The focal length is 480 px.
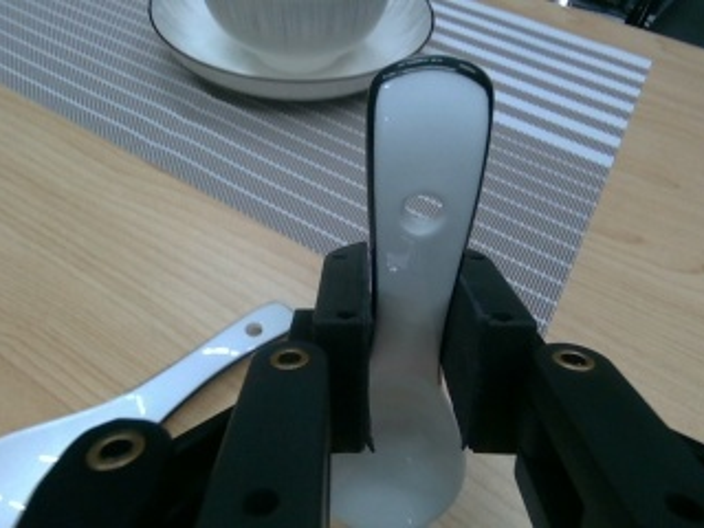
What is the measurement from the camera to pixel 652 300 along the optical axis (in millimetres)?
225

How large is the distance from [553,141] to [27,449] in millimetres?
300

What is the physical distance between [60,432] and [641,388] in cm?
22.1

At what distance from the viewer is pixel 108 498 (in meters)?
0.051

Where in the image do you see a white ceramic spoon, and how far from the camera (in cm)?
(430,141), 7.9 cm

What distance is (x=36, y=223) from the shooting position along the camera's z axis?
227mm

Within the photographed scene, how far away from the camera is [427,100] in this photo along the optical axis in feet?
0.252

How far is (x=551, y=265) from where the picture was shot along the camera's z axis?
0.767ft

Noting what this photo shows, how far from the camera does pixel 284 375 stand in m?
0.068

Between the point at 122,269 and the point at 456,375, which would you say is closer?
the point at 456,375

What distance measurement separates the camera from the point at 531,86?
0.328 m

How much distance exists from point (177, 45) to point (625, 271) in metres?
0.280

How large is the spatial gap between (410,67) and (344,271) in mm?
38

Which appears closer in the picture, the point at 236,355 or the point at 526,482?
the point at 526,482

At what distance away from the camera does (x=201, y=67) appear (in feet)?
0.881

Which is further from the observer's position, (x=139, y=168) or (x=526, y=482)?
(x=139, y=168)

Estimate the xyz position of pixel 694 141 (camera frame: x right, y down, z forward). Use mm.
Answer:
(220, -79, 304)

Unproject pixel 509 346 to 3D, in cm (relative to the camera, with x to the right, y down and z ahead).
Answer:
(2.5, 1.3, 7.6)
